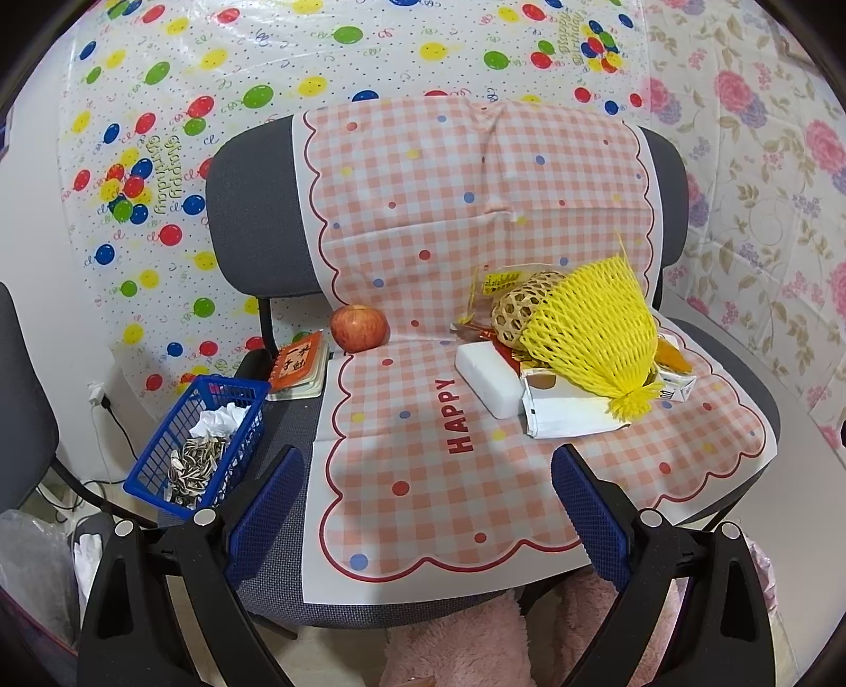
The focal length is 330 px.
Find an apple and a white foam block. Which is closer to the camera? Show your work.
Apple: at (359, 327), depth ≈ 44.0 cm
White foam block: at (483, 368), depth ≈ 33.7 cm
Comparison: 33.7 < 44.0
Closer to the camera: white foam block
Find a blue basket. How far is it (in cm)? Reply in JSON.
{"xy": [210, 392], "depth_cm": 32.3}
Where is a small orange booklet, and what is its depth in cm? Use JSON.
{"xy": [295, 361], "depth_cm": 41.3}
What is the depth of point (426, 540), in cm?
23.3
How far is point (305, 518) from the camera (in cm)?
25.2
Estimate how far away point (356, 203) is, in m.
0.391
